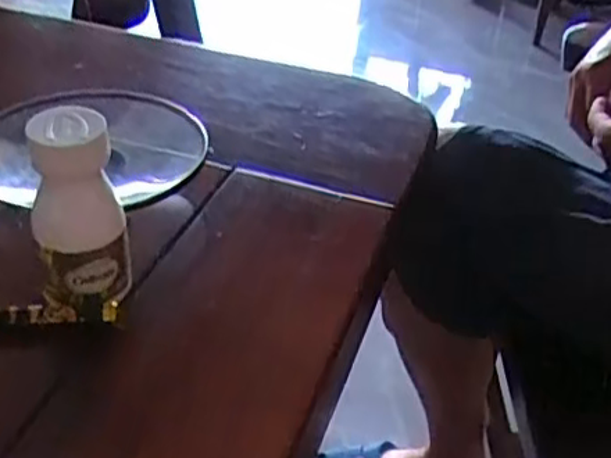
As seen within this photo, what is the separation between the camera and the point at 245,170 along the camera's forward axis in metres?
0.57

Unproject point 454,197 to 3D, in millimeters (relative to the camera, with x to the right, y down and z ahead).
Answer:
(132, -28, 687)

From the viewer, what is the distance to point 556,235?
2.323 ft

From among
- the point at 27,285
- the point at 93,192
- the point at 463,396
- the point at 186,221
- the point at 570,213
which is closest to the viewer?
the point at 93,192

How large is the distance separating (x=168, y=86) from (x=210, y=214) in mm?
171

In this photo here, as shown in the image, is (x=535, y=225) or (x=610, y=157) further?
(x=610, y=157)

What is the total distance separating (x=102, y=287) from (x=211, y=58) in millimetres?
376

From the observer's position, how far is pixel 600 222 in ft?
2.30

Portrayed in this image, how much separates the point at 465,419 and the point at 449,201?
45.4 cm

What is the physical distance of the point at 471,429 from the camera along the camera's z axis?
1.05 m

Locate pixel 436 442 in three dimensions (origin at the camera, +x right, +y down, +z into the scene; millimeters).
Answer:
(179, 291, 1064)

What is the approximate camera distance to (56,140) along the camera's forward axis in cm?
38.8

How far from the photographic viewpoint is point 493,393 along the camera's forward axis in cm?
100.0

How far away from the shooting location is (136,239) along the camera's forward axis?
63.2 cm

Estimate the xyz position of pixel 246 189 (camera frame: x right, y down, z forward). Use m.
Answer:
(-0.044, -0.029, 0.579)

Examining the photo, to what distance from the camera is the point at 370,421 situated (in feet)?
4.16

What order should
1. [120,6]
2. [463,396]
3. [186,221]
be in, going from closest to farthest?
[186,221] < [463,396] < [120,6]

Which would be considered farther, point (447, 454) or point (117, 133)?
point (447, 454)

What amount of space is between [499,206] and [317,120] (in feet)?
0.61

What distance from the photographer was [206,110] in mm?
701

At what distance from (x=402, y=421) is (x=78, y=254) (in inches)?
37.34

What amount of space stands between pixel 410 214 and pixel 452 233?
55mm

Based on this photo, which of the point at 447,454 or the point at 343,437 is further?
the point at 343,437
